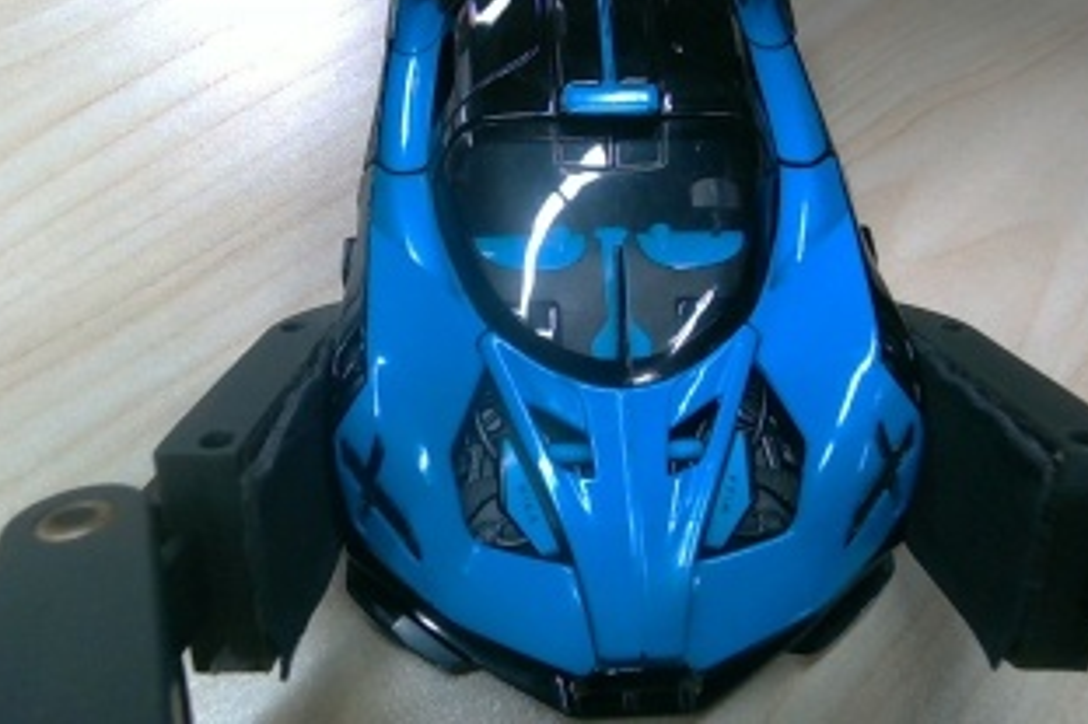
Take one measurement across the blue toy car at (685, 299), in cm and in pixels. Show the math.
True span: about 5.8 cm
Endpoints: (348, 299), (886, 299)
Apparent span = 886 - 348 = 538 px
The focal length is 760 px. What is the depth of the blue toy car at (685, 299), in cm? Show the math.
Depth = focal length * true span / apparent span = 760 * 5.8 / 538 = 8.2 cm
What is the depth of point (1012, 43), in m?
0.15
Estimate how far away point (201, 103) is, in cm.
14.1
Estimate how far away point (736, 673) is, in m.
0.07
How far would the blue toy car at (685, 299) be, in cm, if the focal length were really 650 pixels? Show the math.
Depth = focal length * true span / apparent span = 650 * 5.8 / 538 = 7.0 cm
